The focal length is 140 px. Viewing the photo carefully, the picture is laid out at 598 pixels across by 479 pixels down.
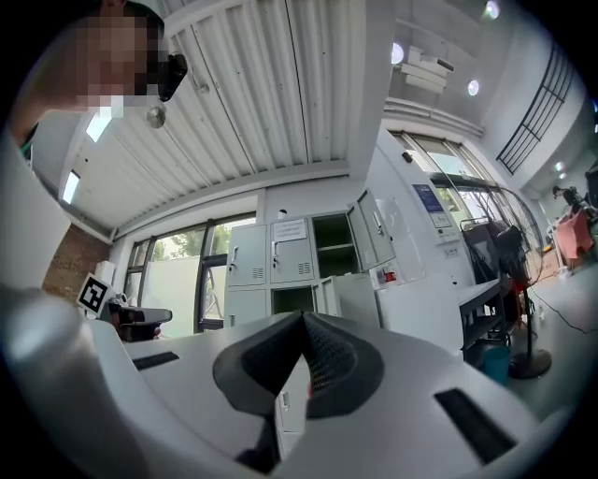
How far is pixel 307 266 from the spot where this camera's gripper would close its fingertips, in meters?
0.733

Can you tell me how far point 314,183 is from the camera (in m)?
1.729

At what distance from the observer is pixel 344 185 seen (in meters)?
1.666

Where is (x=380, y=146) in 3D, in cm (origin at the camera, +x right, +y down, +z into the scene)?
(134.7, -165.5, 196.3)

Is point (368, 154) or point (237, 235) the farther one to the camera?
point (368, 154)

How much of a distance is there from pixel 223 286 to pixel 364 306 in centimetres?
173.6

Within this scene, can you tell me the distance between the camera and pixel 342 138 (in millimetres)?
1428

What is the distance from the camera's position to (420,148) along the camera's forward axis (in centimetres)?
226.8

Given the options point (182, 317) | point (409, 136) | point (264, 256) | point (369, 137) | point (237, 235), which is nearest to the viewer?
point (264, 256)

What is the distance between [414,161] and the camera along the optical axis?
5.726ft

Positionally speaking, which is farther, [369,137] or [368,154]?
[368,154]

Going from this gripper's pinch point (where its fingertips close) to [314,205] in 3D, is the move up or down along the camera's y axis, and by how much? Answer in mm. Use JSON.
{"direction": "up", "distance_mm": 483}

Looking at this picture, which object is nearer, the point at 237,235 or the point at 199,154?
the point at 237,235

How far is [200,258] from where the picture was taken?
1743 mm

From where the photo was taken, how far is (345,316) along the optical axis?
683 millimetres

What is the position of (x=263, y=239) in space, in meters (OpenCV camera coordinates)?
(-0.270, -0.025, 0.947)

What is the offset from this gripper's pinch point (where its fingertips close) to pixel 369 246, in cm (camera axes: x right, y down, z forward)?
(37.3, -3.2, 61.8)

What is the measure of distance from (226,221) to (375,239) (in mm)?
2107

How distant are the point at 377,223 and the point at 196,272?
90.57 inches

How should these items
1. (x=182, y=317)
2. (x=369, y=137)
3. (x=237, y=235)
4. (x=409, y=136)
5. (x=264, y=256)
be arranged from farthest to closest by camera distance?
1. (x=409, y=136)
2. (x=182, y=317)
3. (x=369, y=137)
4. (x=237, y=235)
5. (x=264, y=256)

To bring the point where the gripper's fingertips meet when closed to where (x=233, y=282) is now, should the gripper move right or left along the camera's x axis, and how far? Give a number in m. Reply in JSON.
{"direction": "left", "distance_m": 0.443}

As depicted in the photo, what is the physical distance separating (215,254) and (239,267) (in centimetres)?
126.7

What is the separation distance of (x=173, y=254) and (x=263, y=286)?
7.897 ft

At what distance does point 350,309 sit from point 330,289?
0.794 ft

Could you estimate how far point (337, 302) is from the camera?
0.533 m

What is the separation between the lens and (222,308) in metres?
1.604

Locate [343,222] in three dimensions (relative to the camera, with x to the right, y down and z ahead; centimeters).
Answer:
(30.9, -15.4, 103.3)
